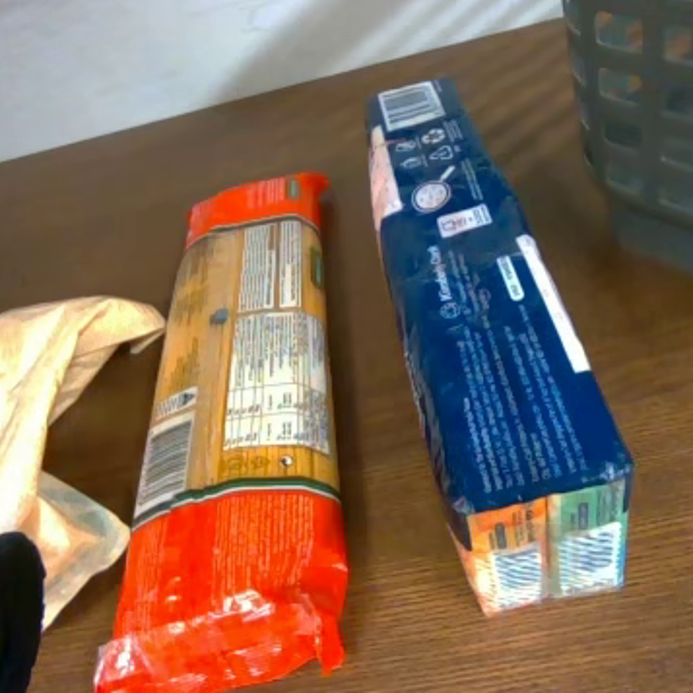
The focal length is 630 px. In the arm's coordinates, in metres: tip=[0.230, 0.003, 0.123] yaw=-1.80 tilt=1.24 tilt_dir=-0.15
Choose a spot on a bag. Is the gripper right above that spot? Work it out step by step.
Bag: pixel (239, 422)
Going straight down, the gripper lands: below the picture
Offset right in the picture ≈ -0.089 m
Offset up in the picture ≈ 0.121 m
Picture right, in the arm's axes = (cos(yaw), sin(yaw)) = (cos(-1.80), sin(-1.80)) = (-0.227, -0.974)
Picture up, in the arm's axes = (-sin(yaw), cos(yaw)) = (0.974, -0.227)
Move = offset right × picture right + offset up × picture up = -0.089 × (-0.227, -0.974) + 0.121 × (0.974, -0.227) = (0.138, 0.059) m
Target = tip + move = (0.230, 0.003) + (0.138, 0.059) = (0.368, 0.062) m
Length of the move = √(0.138² + 0.059²) = 0.150 m
Lined up (within 0.02 m)? 0.150 ≥ 0.02, so no
